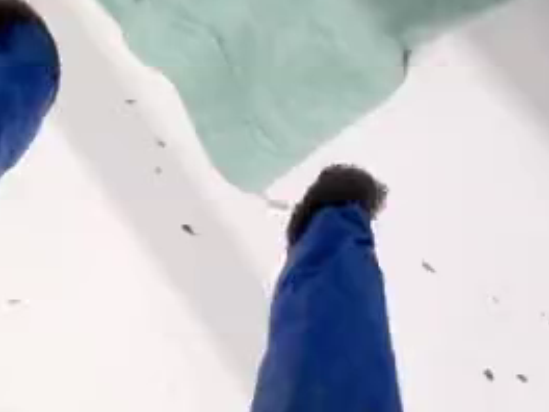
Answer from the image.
Question: Is pixel <462, 103> more in the foreground than pixel <250, 188>?
A: No B: Yes
Answer: B

Question: How far are pixel <105, 36> and pixel <493, 138> from each other?
A: 6.9 cm B: 9.9 cm
Answer: B

Question: How much distance separates the camera from pixel <400, 198>?
A: 24.8 cm B: 11.4 cm
Answer: A

Question: For this image, determine the depth of pixel <105, 36>.
A: 25.7 cm B: 48.7 cm
Answer: A

Question: Where along the depth axis is pixel <493, 138>, counting from the camera?
A: 22.7 cm B: 3.1 cm C: 6.0 cm D: 11.7 cm
Answer: A

Question: How far does pixel <400, 198> sit from pixel <125, 140>?
A: 7.7 cm B: 4.4 cm
Answer: A

